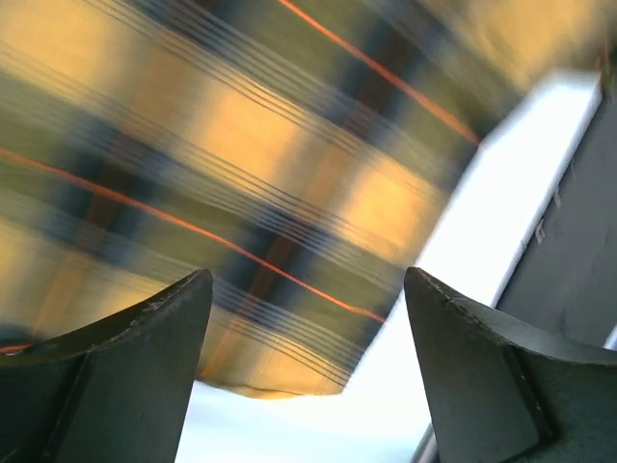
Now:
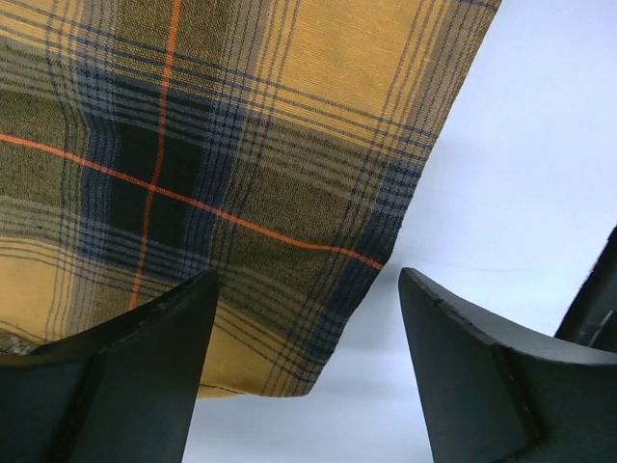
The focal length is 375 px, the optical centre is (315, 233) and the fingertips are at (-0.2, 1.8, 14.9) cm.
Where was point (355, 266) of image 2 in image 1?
[372, 321]
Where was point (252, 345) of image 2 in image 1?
[310, 366]
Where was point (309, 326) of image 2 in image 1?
[345, 354]
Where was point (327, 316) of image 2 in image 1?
[355, 348]
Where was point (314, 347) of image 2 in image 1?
[348, 366]
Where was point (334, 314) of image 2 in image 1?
[359, 347]
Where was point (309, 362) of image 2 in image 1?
[344, 374]
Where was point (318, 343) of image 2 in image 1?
[350, 364]
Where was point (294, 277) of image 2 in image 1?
[332, 324]
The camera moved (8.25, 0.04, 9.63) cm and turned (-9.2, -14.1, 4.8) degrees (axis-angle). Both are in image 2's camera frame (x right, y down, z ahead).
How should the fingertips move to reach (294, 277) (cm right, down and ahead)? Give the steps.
In image 1: (332, 324)
Lens distortion: small
With the camera's turn undone = (332, 324) rotated by (9.2, 14.1, -4.8) degrees = (431, 259)
Disparity in x = 431 − 294 = 137 px
Pixels from centre = 431 − 315 = 116 px
Depth = (focal length × move right − pixels from centre × move ahead) ÷ disparity = (375 × 8.25 − 116 × 9.63) ÷ 137 = (3093.75 − 1117.08) ÷ 137 = 1976.67 ÷ 137 = 14.4 cm
Right of the camera = (x − centre x) × depth ÷ focal length = (294 − 315) × 14.4 ÷ 375 = -0.8 cm
Down from the camera = (y − centre y) × depth ÷ focal length = (277 − 233) × 14.4 ÷ 375 = 1.7 cm
Offset = (right, down, depth) − fingertips = (-0.8, 1.7, 14.4) − (-0.2, 1.8, 14.9) = (-0.6, -0.1, -0.5) cm
If I closed now, would that point be between the fingertips? yes
